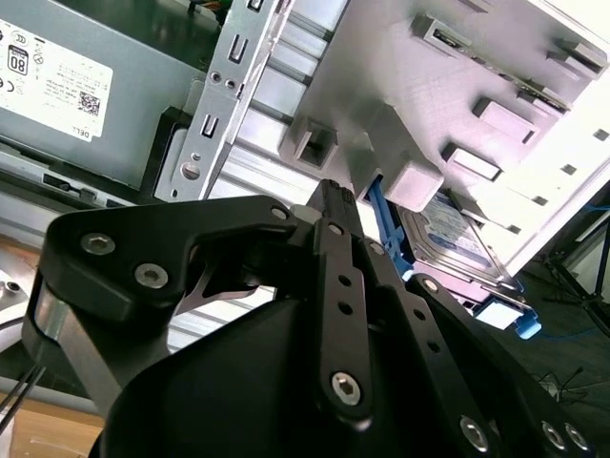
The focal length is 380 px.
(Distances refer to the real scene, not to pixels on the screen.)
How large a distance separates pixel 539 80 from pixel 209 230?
0.35 m

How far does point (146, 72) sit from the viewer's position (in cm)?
17.9

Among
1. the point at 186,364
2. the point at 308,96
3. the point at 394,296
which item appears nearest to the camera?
the point at 186,364

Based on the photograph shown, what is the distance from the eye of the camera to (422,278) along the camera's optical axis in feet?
0.41

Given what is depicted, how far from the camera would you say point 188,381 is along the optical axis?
0.06 metres

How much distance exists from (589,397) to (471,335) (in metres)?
2.48

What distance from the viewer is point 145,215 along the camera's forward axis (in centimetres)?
8.9

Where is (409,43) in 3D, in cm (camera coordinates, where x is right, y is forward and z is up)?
(8.7, 30.9, 15.1)

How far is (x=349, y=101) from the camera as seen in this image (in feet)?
1.10

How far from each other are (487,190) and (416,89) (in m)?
0.13

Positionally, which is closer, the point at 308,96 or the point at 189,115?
the point at 189,115

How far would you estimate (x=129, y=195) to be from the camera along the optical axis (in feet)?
0.68

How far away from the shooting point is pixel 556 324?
64.19 inches

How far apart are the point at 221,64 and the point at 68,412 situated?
0.93 metres

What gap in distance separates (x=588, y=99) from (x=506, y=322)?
227 mm

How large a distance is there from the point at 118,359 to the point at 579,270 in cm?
160.9

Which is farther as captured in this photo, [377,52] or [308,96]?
[308,96]

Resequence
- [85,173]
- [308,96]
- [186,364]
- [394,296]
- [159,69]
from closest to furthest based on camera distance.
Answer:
1. [186,364]
2. [394,296]
3. [159,69]
4. [85,173]
5. [308,96]

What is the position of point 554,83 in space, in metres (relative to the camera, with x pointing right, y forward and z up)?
(0.217, 0.323, 0.124)

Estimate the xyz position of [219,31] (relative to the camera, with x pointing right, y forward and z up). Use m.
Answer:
(-0.067, 0.298, 0.156)

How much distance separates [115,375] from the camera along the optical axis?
65 mm

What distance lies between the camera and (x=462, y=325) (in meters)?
0.11

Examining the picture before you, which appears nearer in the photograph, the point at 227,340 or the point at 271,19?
the point at 227,340
